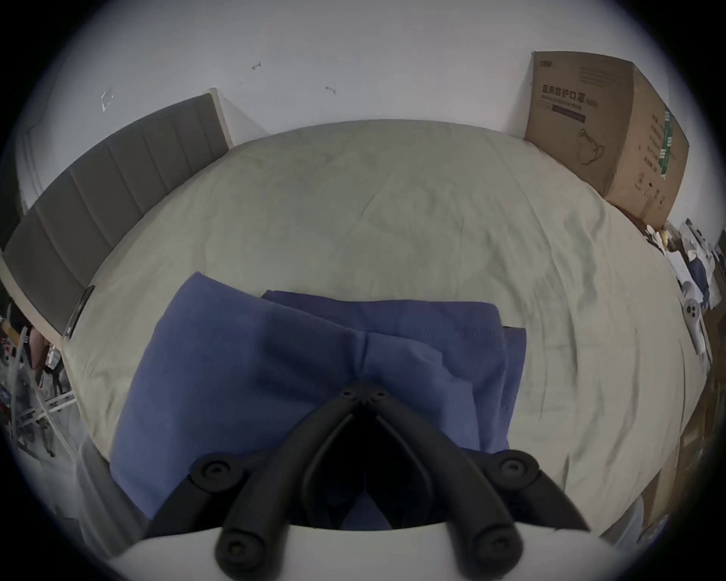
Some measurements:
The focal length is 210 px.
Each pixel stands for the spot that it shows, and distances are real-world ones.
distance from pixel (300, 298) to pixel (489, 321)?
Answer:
12.6 cm
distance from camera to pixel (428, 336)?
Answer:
11.8 cm
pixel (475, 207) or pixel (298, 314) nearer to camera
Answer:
Pixel (298, 314)
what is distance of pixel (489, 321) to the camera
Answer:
11.3 cm
